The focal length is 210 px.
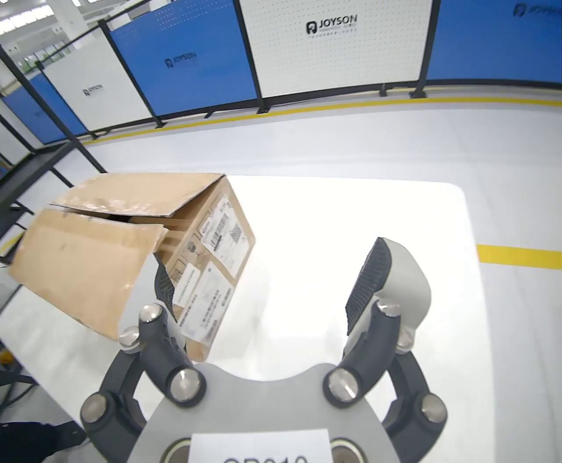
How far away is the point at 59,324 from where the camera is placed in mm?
421

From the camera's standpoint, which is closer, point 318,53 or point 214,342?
point 214,342

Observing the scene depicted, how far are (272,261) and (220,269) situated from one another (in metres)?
0.103

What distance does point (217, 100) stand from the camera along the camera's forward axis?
2269mm

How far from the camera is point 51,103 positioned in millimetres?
2565

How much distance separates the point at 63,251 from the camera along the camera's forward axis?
0.898 feet

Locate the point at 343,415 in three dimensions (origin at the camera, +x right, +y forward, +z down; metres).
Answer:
(0.017, 0.052, 0.047)

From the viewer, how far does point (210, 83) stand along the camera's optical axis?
212.8cm

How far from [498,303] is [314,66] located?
7.178 feet

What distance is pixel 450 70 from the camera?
5.233ft

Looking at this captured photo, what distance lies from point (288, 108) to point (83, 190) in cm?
217.7

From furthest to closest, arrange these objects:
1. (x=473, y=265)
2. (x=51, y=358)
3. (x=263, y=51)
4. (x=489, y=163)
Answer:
1. (x=263, y=51)
2. (x=489, y=163)
3. (x=51, y=358)
4. (x=473, y=265)

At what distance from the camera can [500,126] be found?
51.47 inches

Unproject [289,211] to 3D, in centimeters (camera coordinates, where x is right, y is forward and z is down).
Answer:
(2.7, 45.0, -3.5)

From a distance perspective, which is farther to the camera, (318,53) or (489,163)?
(318,53)

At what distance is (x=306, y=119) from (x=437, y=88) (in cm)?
119.1

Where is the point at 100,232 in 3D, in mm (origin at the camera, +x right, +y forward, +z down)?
(-228, 268, 4)

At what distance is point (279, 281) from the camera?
0.361 m

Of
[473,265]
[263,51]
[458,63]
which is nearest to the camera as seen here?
[473,265]

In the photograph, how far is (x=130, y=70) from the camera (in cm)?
213.7

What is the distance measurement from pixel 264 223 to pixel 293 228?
2.54 inches

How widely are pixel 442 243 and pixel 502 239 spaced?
917 mm

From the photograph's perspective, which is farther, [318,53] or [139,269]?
[318,53]
